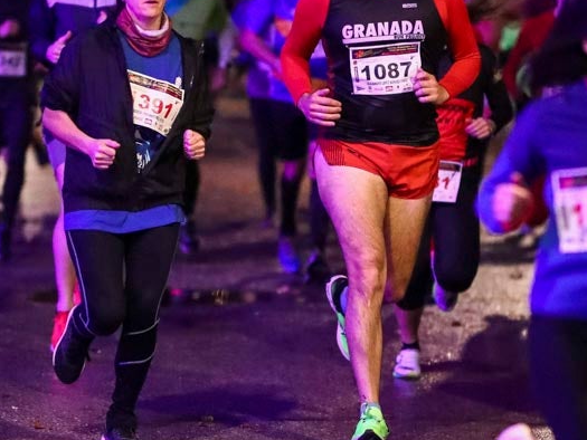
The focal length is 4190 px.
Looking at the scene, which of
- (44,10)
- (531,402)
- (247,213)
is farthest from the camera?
(247,213)

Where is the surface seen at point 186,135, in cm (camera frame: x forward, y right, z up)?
(1521, -39, 31)

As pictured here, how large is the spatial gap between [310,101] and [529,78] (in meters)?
5.42

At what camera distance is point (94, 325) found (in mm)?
15178

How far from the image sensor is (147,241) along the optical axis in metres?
15.2

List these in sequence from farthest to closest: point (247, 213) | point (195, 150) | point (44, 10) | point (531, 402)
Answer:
point (247, 213)
point (44, 10)
point (531, 402)
point (195, 150)

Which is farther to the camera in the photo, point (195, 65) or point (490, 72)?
point (490, 72)

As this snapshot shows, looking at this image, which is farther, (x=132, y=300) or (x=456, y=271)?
(x=456, y=271)

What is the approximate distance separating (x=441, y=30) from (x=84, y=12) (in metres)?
5.43

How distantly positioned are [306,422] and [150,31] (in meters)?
2.23

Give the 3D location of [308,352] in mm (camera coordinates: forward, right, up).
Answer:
(20106, 70, -636)

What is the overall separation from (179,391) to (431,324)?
4303 millimetres

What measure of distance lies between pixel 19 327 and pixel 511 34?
19514 mm

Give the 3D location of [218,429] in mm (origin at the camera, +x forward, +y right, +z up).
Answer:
(16334, -292, -818)

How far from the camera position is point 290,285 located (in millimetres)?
24646

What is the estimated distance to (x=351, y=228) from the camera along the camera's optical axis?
15.5 metres

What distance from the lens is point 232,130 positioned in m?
51.8

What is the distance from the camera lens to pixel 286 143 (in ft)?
86.1

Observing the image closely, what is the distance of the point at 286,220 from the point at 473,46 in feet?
33.6

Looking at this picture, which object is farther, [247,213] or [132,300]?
[247,213]

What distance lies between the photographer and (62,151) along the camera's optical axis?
58.0 feet

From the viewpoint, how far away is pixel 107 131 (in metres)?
15.1

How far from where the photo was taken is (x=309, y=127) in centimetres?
2545
